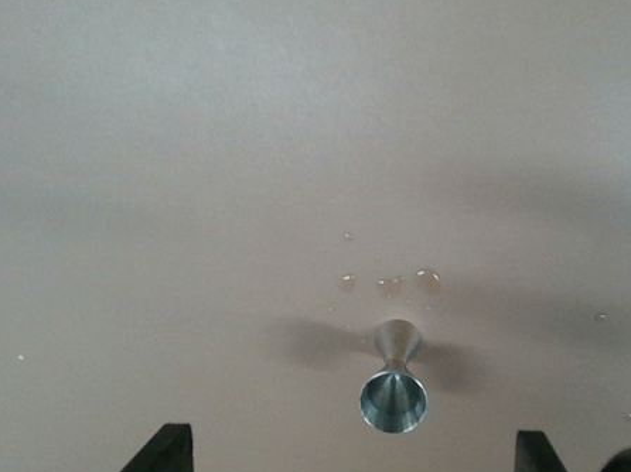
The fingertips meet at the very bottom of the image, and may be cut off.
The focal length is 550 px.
Operator: How far away is the metal jigger from the hand's fingertips?
A. 23.4 cm
B. 12.2 cm
C. 45.0 cm
D. 6.4 cm
Robot: A.
